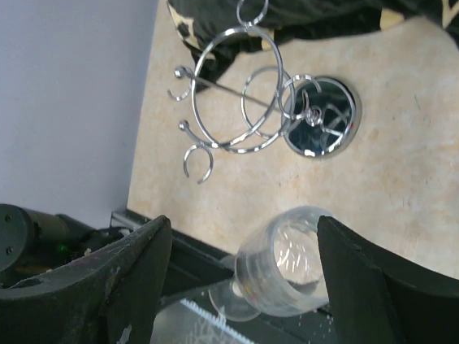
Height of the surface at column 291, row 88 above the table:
0.7 inches.
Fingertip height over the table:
15.6 inches.
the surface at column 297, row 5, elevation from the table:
3.8 inches.
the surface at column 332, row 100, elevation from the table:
0.7 inches.
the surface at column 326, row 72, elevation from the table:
0.0 inches.
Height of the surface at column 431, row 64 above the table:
0.0 inches.
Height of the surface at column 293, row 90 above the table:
0.8 inches.
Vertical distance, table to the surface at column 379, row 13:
0.8 inches.
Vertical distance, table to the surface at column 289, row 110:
0.9 inches.
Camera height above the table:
20.2 inches.
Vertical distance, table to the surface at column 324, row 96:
0.7 inches.
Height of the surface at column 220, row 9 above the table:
5.5 inches.
